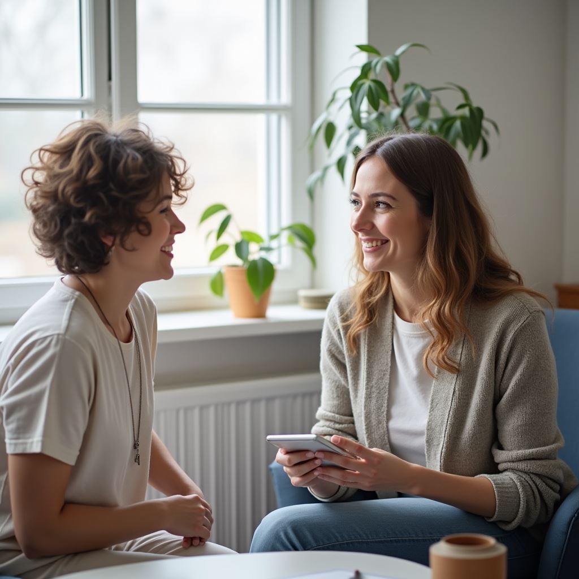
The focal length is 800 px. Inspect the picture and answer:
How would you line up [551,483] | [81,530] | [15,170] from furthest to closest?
[15,170], [551,483], [81,530]

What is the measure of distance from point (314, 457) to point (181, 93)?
145 centimetres

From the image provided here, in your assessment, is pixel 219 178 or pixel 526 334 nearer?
pixel 526 334

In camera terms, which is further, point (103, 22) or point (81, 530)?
point (103, 22)

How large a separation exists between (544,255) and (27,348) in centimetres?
216

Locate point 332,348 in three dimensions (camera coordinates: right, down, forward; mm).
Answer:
(106, 145, 1958)

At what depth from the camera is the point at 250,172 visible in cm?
277

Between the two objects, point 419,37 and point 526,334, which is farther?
point 419,37

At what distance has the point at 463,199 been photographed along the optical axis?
1.79 meters

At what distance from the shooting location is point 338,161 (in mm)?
2342

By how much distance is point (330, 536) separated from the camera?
5.06 ft

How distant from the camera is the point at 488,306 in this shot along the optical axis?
176 centimetres

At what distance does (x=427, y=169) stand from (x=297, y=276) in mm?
1092

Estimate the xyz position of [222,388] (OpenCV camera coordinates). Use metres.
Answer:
(-0.20, 0.30, 2.38)

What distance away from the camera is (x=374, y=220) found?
1817 millimetres

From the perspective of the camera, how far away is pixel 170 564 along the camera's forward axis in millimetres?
1149

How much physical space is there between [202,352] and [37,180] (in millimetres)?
1156

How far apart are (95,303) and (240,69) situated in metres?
1.53

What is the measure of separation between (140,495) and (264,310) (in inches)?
42.3

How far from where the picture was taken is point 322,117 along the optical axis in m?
2.42

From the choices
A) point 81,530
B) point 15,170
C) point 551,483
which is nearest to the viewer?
point 81,530

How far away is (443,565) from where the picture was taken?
87 centimetres

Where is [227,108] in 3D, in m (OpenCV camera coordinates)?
(-0.21, -0.60, 2.63)
